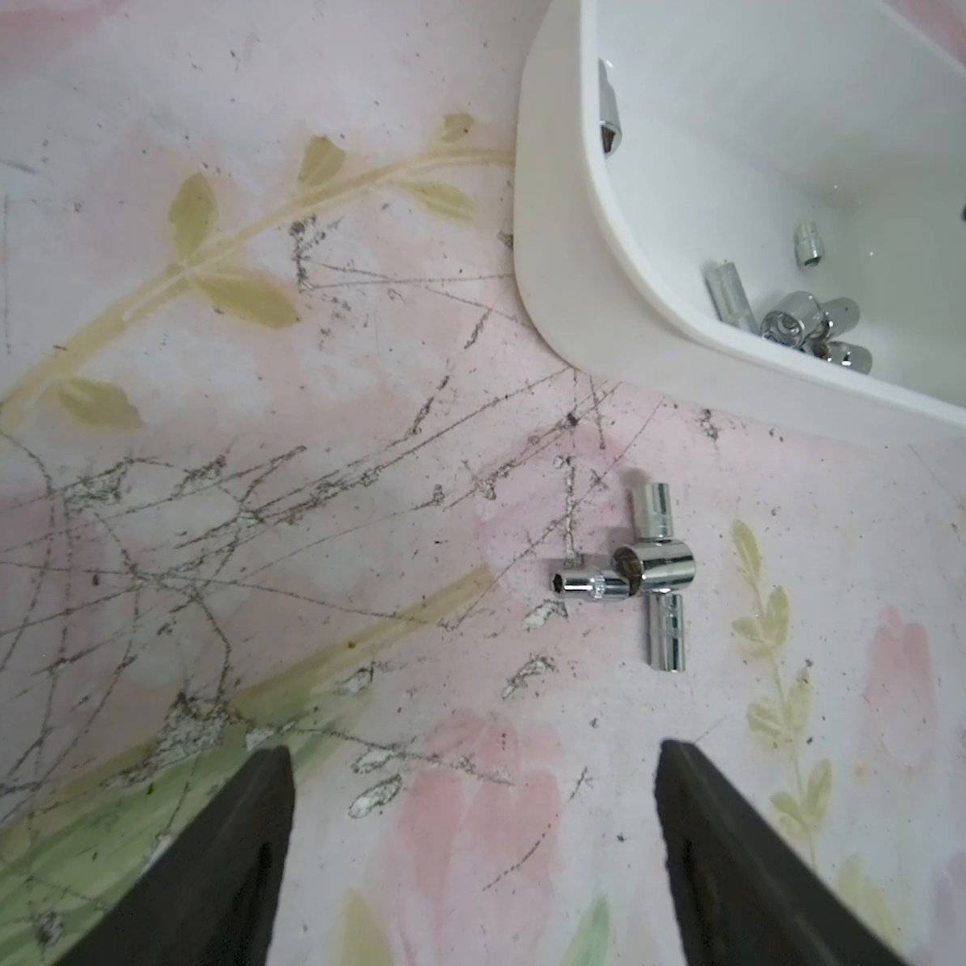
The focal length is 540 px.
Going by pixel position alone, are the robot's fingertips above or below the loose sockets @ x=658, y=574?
The robot's fingertips appear below the loose sockets @ x=658, y=574 in the frame.

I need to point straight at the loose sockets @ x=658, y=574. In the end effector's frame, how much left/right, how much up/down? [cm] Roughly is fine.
It's 6 cm to the right and 3 cm down in the gripper's frame.

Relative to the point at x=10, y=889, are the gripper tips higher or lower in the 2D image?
The gripper tips are higher in the 2D image.

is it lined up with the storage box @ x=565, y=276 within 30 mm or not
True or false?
False

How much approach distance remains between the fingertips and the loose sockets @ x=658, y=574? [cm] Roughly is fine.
I'd say 9 cm.

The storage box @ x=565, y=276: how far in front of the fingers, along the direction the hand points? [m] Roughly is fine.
0.11 m.

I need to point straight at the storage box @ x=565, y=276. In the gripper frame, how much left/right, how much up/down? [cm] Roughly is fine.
To line the gripper up with the storage box @ x=565, y=276 in its own frame, it should move 3 cm to the right and 6 cm up.

